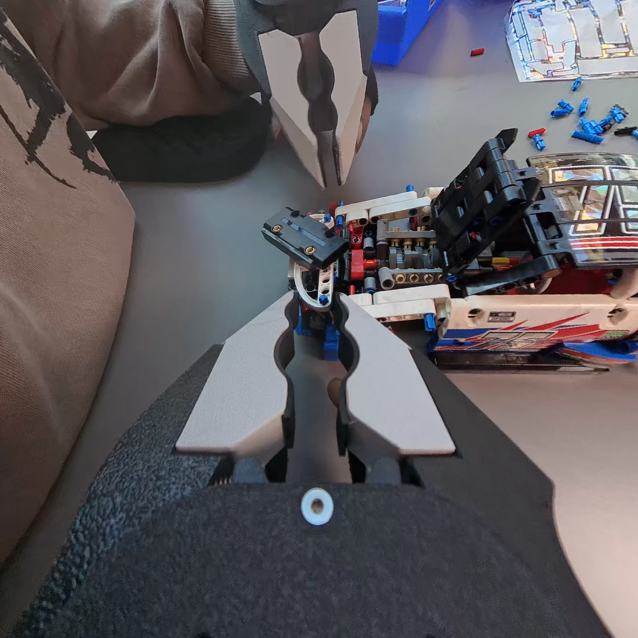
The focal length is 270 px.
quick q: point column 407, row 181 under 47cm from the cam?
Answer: Yep.
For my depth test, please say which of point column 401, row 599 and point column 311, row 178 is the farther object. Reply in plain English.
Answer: Point column 311, row 178, I'd say.
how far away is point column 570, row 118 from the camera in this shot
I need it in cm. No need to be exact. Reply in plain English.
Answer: About 26cm.
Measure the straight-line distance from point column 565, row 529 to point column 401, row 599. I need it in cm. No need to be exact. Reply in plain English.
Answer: Close to 15cm.
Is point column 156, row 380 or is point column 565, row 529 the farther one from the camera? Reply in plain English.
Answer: Point column 156, row 380, I'd say.
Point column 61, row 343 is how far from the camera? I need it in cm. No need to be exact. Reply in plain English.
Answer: Around 17cm.
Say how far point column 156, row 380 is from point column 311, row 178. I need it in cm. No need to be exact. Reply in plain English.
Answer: My estimate is 21cm.
